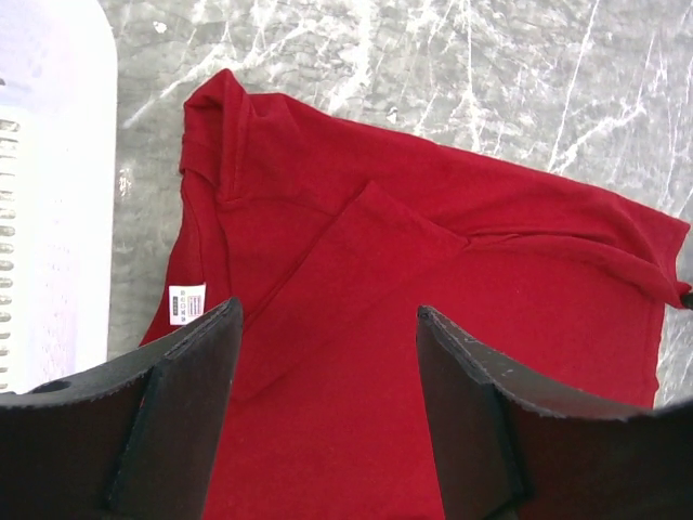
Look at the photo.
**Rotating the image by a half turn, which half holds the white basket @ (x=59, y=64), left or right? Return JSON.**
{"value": "right"}

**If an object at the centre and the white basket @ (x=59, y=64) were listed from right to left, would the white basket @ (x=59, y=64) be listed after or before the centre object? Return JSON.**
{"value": "after"}

